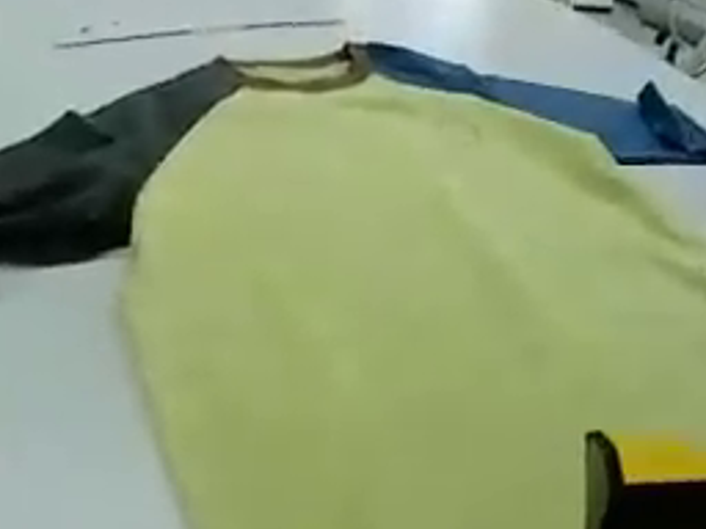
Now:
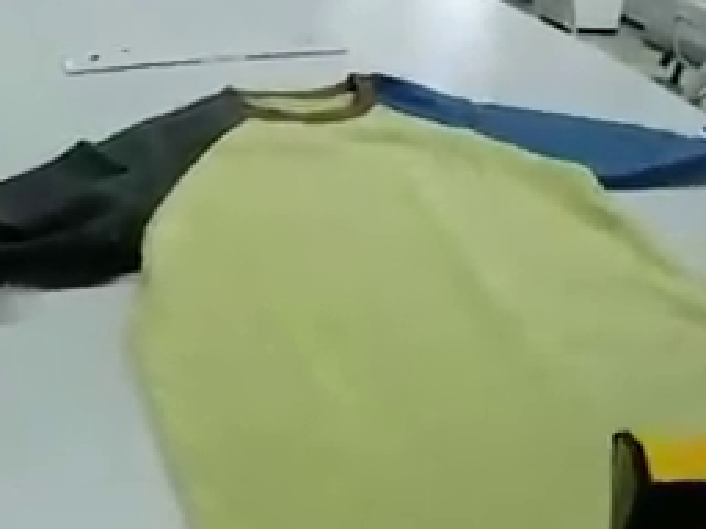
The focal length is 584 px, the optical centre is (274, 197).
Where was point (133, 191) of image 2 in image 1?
[123, 162]
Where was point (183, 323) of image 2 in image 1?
[175, 298]
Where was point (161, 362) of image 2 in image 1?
[152, 339]
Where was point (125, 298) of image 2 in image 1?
[115, 274]
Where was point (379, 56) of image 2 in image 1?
[374, 25]
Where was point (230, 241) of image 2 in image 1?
[224, 212]
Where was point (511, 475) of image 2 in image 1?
[523, 455]
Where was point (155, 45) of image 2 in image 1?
[146, 17]
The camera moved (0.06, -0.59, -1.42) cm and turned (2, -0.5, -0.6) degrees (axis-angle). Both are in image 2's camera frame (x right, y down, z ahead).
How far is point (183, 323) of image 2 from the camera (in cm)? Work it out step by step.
Match in image 1: (175, 298)
Lens distortion: small
Corrected for the turn = (175, 298) rotated by (-2, 0.5, 0.6) degrees = (178, 318)
Shift in x = 178 - 183 = -5 px, too small to triangulate
Depth ~ 27.4 cm
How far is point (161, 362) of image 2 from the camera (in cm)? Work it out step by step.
Match in image 1: (152, 339)
Lens distortion: too large to triangulate
Depth ~ 25.4 cm
